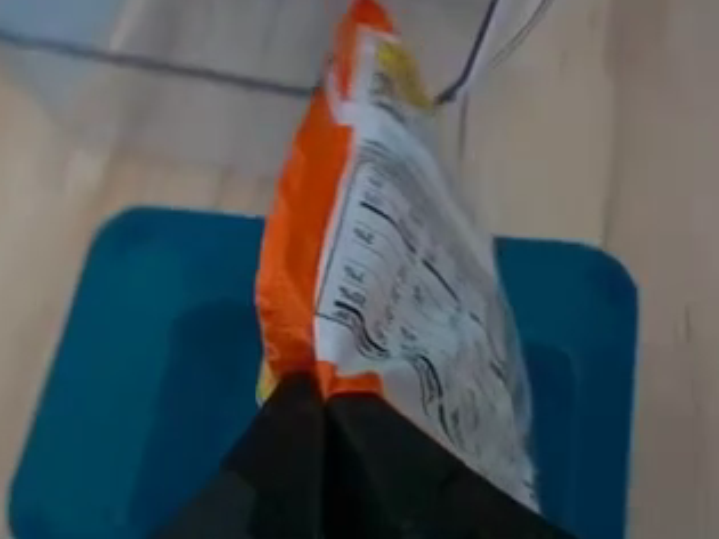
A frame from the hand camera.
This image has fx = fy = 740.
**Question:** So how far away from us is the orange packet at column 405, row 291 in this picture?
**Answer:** It's about 0.123 metres away.

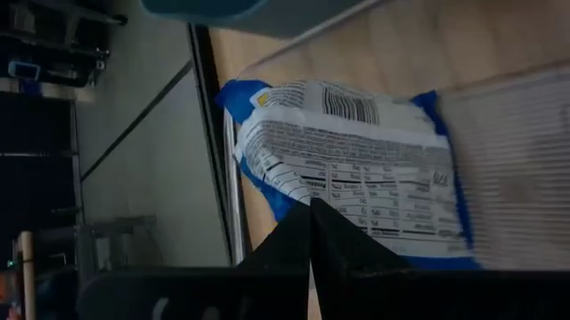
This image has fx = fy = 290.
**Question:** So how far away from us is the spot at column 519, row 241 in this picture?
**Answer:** It's about 0.150 metres away.

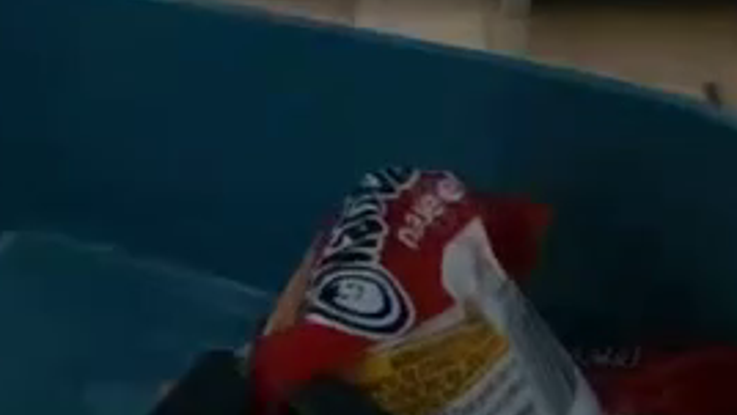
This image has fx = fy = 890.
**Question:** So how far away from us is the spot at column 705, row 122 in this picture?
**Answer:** It's about 0.187 metres away.

